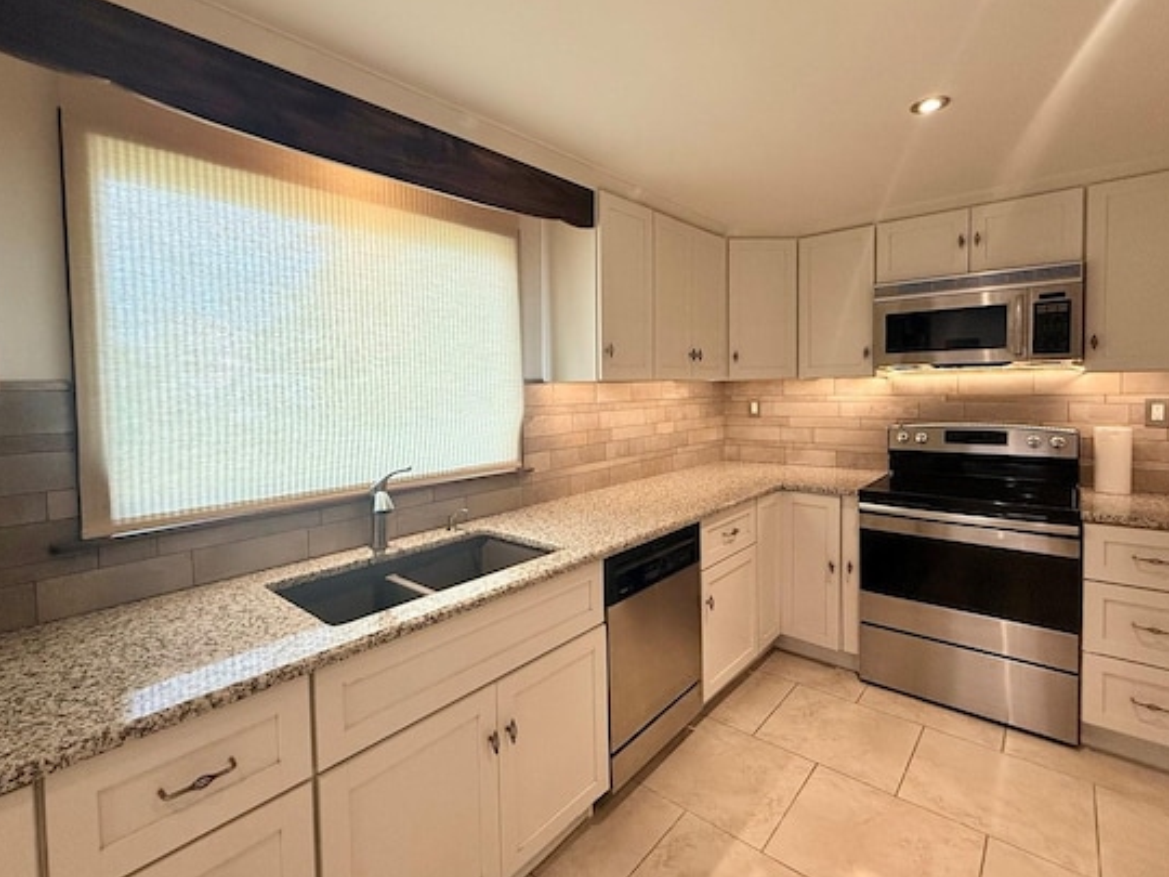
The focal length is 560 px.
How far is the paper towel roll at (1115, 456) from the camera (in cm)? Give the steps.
Opposite edges: (1113, 426), (1112, 495)
Physical size ≈ 30.3 cm
Size in pixels = √((1113 - 1112)² + (495 - 426)²) = 69 px
Distance from the camera = focal length · physical size / size in pixels = 560 · 30.3 / 69 = 245.9 cm
